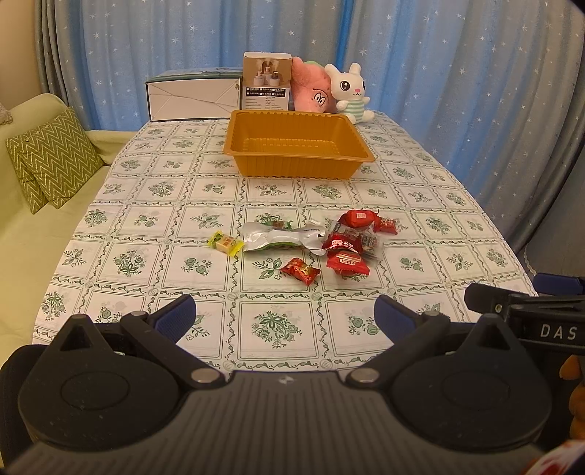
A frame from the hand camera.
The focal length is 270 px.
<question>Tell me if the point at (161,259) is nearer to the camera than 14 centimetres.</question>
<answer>No.</answer>
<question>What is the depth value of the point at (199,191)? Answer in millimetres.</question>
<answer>463 millimetres.</answer>
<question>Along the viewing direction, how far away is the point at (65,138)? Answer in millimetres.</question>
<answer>892 millimetres.</answer>
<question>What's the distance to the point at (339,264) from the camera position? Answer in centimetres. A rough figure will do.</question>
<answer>32 centimetres.</answer>
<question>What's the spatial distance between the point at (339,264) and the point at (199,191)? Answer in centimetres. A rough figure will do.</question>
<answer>28 centimetres.</answer>
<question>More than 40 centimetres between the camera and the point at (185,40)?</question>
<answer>Yes.</answer>
